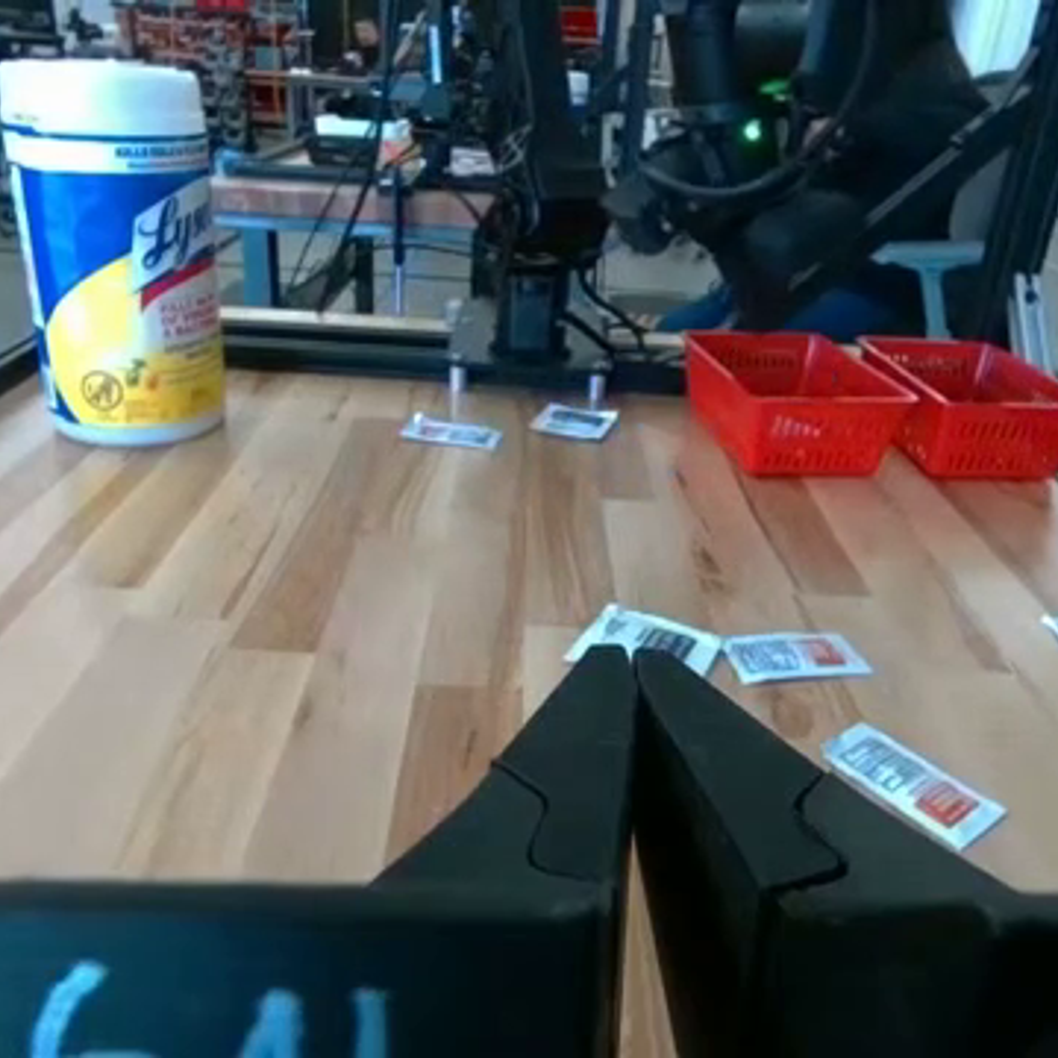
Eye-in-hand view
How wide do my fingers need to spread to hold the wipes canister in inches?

4.1 inches

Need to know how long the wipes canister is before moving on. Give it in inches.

8.3 inches

